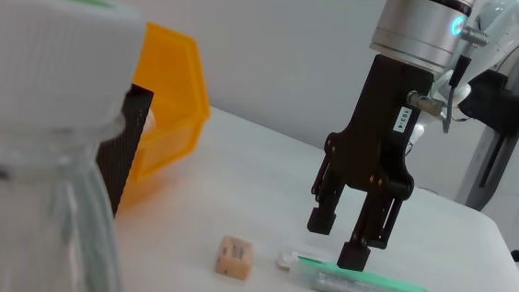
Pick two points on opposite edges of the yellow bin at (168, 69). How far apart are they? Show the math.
True span ≈ 11.9 cm
Edges: (168, 163), (174, 31)
Span in the image = √((174 − 168)² + (163 − 31)²) = 132 px
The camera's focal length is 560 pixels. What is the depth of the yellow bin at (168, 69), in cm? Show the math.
Distance from the camera = focal length × true span / span in the image = 560 × 11.9 / 132 = 50.5 cm
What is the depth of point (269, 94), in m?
0.810
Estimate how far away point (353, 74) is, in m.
0.791
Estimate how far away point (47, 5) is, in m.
0.072
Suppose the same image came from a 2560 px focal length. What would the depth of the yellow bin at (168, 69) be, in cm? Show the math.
Distance from the camera = focal length × true span / span in the image = 2560 × 11.9 / 132 = 230.8 cm
